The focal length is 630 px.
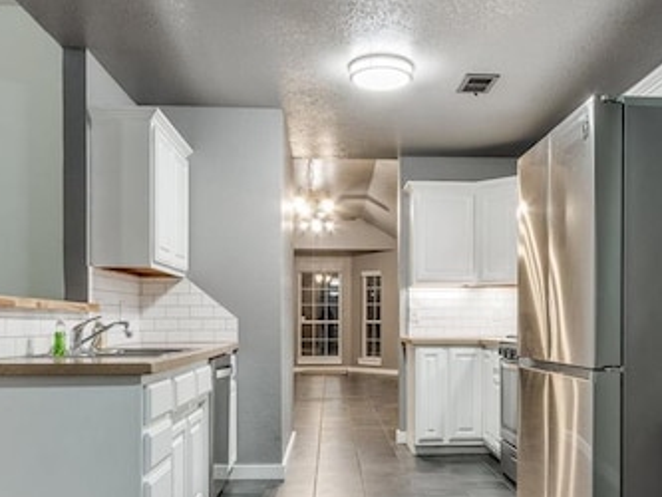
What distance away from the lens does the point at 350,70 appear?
3.58 metres

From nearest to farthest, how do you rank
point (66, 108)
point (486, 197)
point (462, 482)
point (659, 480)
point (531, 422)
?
1. point (659, 480)
2. point (531, 422)
3. point (66, 108)
4. point (462, 482)
5. point (486, 197)

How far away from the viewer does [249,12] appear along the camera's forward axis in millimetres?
3023

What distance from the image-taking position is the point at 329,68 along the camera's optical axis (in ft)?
12.0

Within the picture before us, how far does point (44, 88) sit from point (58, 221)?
737mm

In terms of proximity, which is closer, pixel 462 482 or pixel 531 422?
pixel 531 422

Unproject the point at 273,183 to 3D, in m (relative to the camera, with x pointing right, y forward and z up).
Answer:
(-0.40, 4.32, 0.42)

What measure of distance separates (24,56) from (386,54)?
1.99 metres

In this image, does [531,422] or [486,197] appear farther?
[486,197]

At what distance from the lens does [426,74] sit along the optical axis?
377 centimetres

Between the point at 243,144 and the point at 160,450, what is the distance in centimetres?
252

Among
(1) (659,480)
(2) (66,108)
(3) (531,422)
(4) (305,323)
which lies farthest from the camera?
(4) (305,323)

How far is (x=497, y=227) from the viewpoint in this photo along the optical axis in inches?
203

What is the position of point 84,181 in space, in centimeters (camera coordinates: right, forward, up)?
(-130, 333, 34)

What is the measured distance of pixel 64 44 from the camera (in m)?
3.35

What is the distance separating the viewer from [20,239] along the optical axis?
136 inches

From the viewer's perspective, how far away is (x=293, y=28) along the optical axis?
3.17 metres

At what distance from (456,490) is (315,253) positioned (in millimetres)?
9022

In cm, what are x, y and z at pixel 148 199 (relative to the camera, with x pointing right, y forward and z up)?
(-97, 335, 25)

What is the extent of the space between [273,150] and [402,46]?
129 centimetres

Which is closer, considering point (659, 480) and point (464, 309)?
point (659, 480)

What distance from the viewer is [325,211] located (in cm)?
1043

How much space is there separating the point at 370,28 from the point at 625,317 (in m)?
1.81
